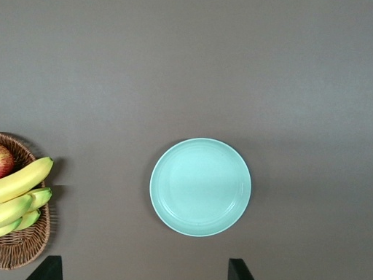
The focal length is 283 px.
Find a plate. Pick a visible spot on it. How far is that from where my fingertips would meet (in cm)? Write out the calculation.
Where the fingertips would meet: pixel (145, 274), depth: about 16.4 cm
Plate: pixel (200, 187), depth: about 57.1 cm
Forward = object depth - fingertip depth = 57.1 - 16.4 = 40.7 cm
Right of the fingertips: about 8.4 cm
Down from the fingertips: about -2.4 cm
Straight-line distance = sqrt(forward^2 + right^2 + down^2) = sqrt(40.7^2 + 8.4^2 + (-2.4)^2) = 41.6 cm
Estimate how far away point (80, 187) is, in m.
0.577
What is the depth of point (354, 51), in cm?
54.0
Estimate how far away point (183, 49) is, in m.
0.535
